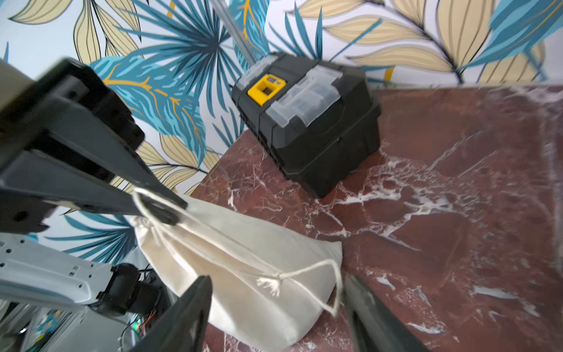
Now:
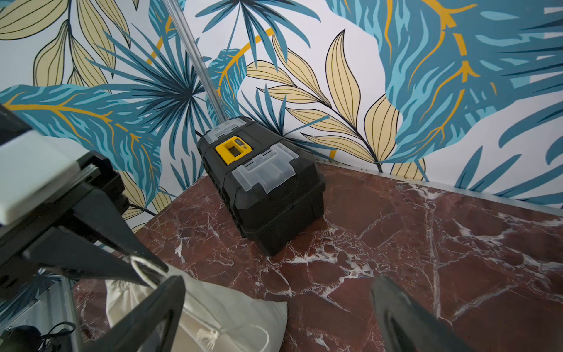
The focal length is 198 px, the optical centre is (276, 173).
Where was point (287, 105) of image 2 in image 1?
[324, 22]
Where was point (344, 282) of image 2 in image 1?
[411, 220]
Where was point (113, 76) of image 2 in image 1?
[141, 39]
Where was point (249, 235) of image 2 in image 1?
[292, 176]
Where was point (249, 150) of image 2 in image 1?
[283, 84]
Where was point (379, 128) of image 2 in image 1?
[462, 14]
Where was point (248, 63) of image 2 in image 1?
out of view
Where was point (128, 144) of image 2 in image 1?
[171, 108]
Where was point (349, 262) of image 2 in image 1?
[418, 197]
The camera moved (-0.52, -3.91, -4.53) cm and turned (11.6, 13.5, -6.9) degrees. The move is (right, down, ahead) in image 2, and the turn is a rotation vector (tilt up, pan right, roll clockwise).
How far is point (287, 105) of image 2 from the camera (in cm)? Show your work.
In image 1: (324, 22)
Lens distortion: small, but non-square pixels can throw off triangulation
Depth: about 65.6 cm
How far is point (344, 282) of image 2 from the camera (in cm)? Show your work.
In image 1: (411, 220)
Lens distortion: small, but non-square pixels can throw off triangulation
Depth: about 38.3 cm
